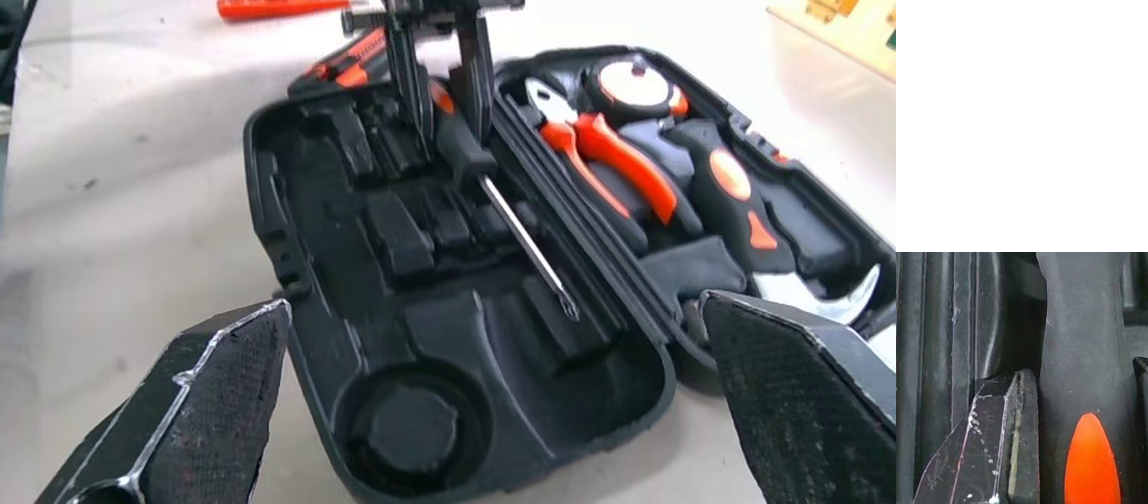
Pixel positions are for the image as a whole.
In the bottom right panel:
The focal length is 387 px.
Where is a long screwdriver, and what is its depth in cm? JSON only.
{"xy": [1089, 448], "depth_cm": 7.7}
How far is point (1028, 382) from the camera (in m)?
0.09
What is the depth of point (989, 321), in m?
0.10
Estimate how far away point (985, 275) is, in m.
0.10
